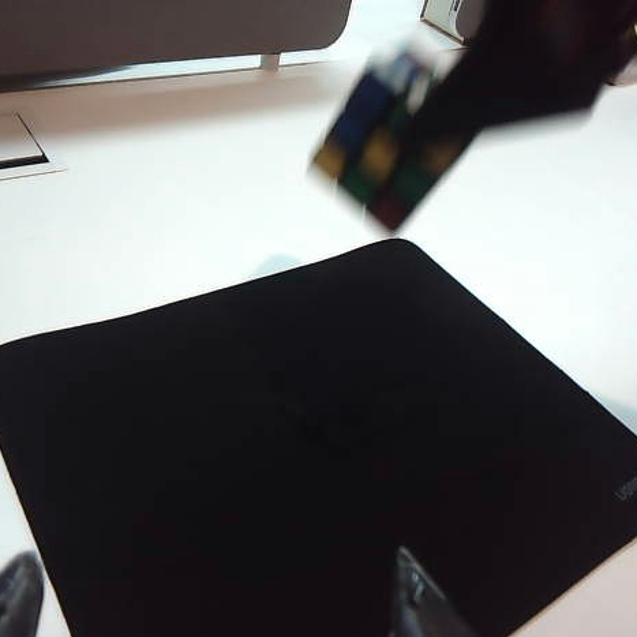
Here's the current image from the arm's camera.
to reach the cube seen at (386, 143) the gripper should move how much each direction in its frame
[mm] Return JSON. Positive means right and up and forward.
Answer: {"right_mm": 59, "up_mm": 14, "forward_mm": 232}
